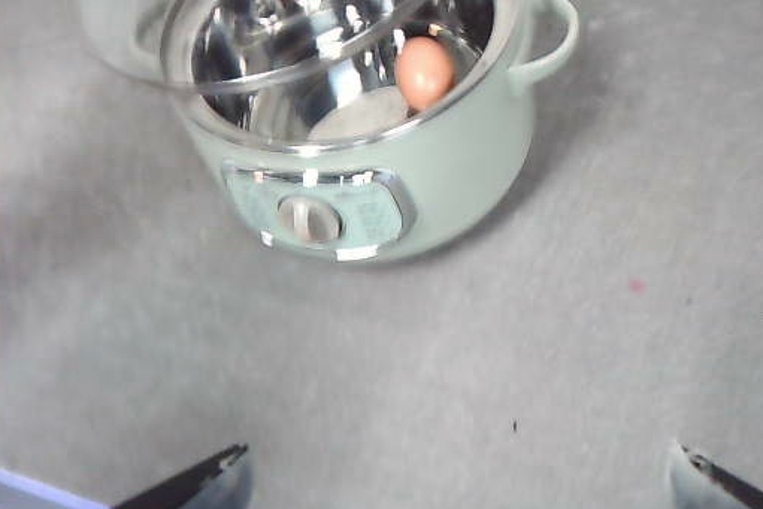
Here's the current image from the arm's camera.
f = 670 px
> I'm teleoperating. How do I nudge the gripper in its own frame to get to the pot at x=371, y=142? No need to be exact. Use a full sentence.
The end effector reaches the pot at x=371, y=142 with its fingertips after moving 6 cm to the left, 3 cm up and 28 cm forward.
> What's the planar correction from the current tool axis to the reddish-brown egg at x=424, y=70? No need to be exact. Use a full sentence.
The in-plane displacement between the gripper axis and the reddish-brown egg at x=424, y=70 amounts to 3 cm to the left and 7 cm up.
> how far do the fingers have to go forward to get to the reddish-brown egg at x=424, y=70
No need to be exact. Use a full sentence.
To be level with the reddish-brown egg at x=424, y=70, the gripper must still advance 39 cm.
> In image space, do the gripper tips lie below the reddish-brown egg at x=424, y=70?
Yes.
